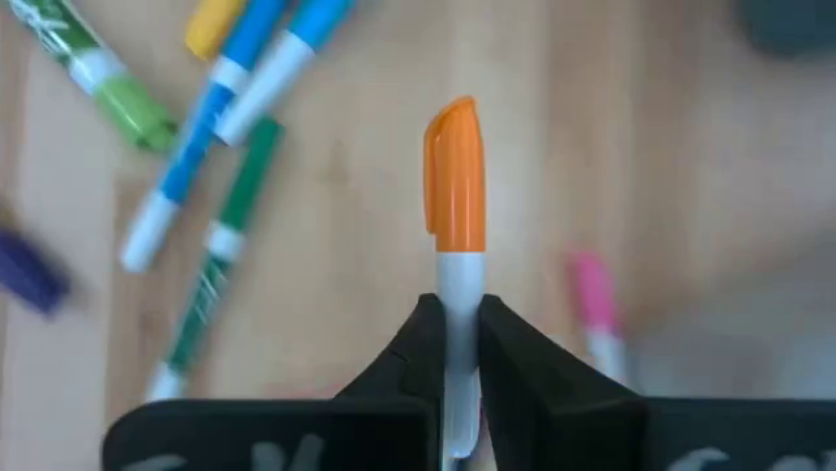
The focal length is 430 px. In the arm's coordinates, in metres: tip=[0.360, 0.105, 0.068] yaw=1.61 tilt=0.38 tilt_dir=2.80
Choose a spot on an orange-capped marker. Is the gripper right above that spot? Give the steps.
Orange-capped marker: pixel (455, 196)
Spot straight below the gripper: (417, 278)
Gap right in the picture ~ -0.004 m
Gap up in the picture ~ 0.028 m
Picture right, in the arm's axes = (cos(yaw), sin(yaw)) = (cos(1.61), sin(1.61)) = (-0.039, 0.999)
Picture up, in the arm's axes = (-sin(yaw), cos(yaw)) = (-0.999, -0.039)
Move = gap right * picture right + gap up * picture up = -0.004 * (-0.039, 0.999) + 0.028 * (-0.999, -0.039) = (-0.028, -0.005) m
Goal = tip + move = (0.360, 0.105) + (-0.028, -0.005) = (0.332, 0.100) m
Distance to move = sqrt((-0.028)**2 + (-0.005)**2) = 0.028 m
Lined up (within 0.02 m)? 0.028 >= 0.02, so no
